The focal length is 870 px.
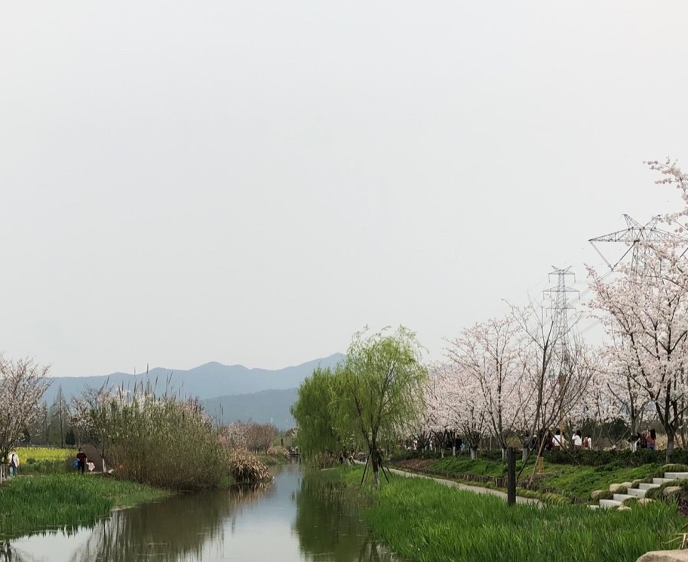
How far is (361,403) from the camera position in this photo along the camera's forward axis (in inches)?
1168

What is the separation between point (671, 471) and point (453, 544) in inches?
310

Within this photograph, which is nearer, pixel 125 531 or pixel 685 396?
pixel 125 531

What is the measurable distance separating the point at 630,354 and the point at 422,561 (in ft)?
40.8

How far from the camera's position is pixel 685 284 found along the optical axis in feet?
51.0

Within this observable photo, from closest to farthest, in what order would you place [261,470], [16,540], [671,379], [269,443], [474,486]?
1. [16,540]
2. [671,379]
3. [474,486]
4. [261,470]
5. [269,443]

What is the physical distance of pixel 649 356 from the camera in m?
22.2

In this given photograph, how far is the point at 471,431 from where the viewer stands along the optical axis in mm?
39101

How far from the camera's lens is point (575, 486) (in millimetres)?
20590

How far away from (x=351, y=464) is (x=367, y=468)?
12.6 metres

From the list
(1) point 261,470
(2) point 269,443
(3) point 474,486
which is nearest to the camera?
(3) point 474,486

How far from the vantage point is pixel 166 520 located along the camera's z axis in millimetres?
19631

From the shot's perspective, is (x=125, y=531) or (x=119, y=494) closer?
(x=125, y=531)

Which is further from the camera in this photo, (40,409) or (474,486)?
(40,409)

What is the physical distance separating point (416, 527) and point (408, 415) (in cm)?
1780

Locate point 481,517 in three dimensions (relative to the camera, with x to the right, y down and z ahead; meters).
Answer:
(2.09, 3.61, 13.31)

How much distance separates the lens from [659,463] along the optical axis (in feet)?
64.5

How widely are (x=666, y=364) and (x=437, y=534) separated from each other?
10963 millimetres

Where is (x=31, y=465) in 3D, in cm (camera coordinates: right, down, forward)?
(-1265, 748, 3474)

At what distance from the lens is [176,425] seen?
2900cm

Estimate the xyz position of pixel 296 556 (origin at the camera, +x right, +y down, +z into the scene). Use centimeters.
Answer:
(-78, 449, 1415)

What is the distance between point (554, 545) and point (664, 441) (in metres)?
30.0

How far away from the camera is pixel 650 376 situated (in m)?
22.1
